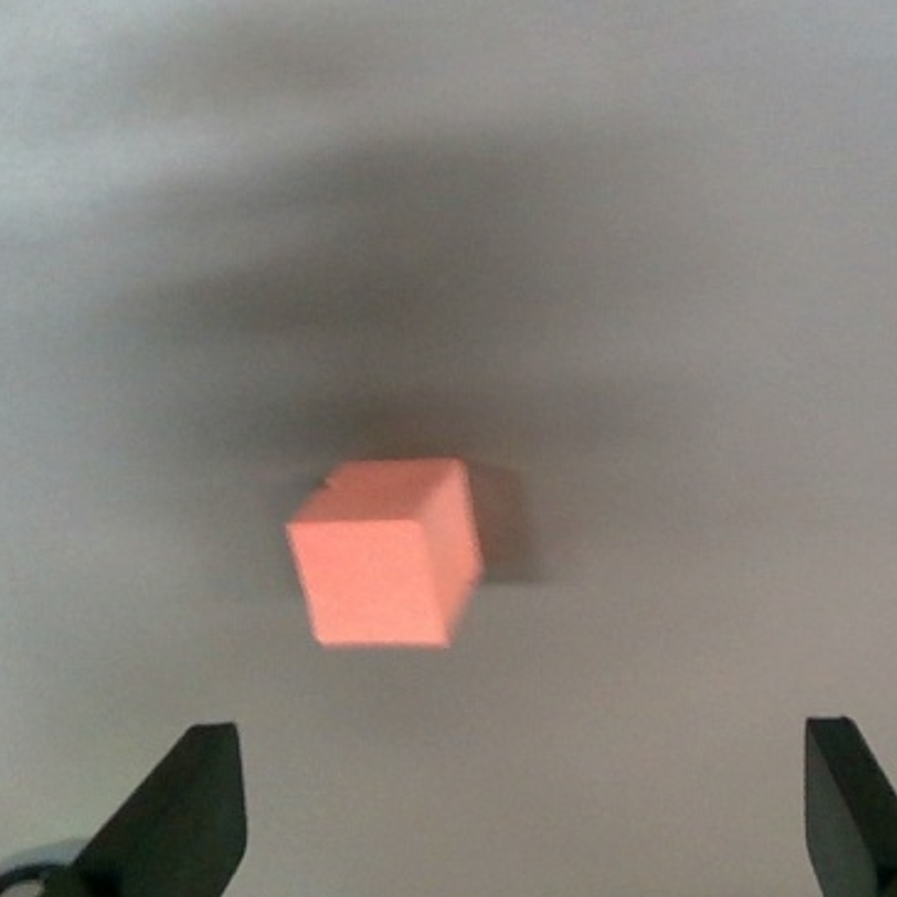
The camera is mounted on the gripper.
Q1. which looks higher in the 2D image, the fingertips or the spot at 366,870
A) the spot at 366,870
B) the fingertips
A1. B) the fingertips

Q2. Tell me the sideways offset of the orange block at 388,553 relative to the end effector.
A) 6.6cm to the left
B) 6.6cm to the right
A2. A) 6.6cm to the left

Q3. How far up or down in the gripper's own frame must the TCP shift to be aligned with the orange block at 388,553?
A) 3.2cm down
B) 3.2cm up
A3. A) 3.2cm down

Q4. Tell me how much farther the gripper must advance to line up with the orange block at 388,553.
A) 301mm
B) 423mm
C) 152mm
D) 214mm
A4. D) 214mm

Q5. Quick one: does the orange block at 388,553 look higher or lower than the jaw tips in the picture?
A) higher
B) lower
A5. A) higher

